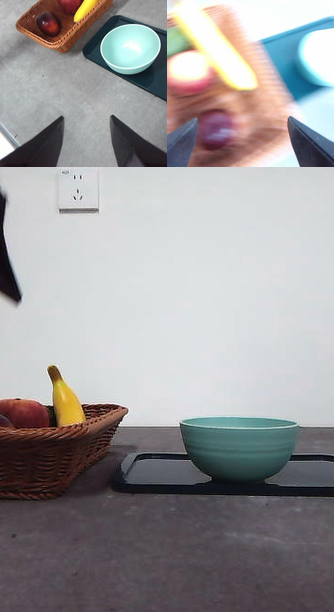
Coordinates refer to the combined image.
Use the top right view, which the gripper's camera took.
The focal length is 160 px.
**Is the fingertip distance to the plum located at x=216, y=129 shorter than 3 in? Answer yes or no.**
No

